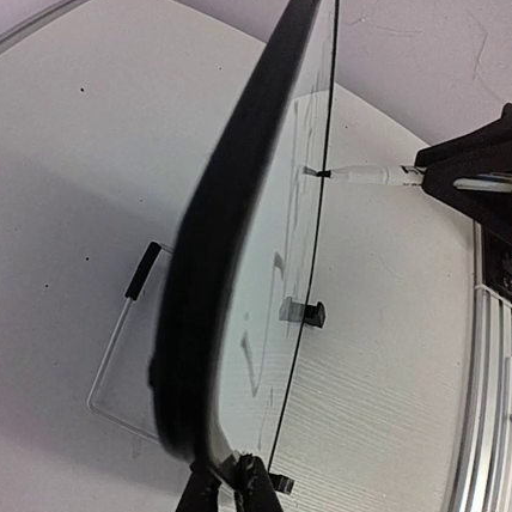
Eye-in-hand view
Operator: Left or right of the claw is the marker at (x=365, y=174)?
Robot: right
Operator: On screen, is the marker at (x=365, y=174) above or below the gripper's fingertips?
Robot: above
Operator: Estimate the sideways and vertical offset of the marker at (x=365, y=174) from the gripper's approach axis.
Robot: right: 6.4 cm / up: 4.6 cm
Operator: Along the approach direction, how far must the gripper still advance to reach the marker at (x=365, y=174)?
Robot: 12.7 cm
